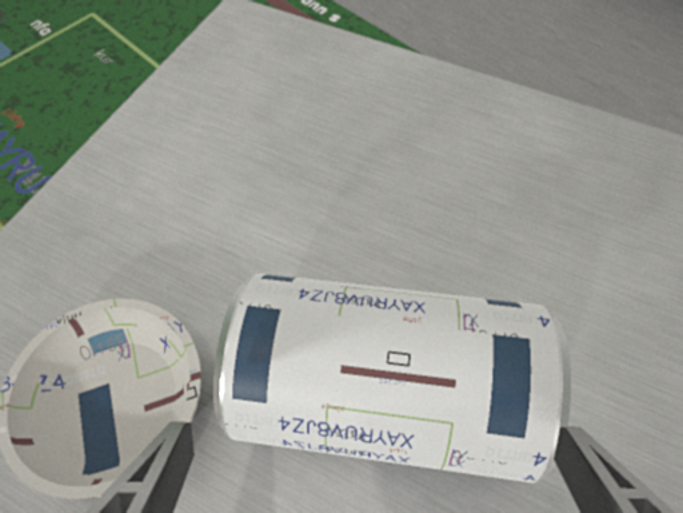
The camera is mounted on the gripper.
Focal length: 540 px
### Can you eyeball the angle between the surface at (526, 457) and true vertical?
29°.

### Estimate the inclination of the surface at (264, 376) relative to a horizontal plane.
31°.

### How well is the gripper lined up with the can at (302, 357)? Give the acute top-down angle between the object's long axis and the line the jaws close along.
8°.

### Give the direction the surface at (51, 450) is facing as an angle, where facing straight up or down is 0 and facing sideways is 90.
42°.

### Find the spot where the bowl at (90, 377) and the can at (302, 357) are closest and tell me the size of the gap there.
16 mm.

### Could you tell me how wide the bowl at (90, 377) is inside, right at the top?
76 mm.

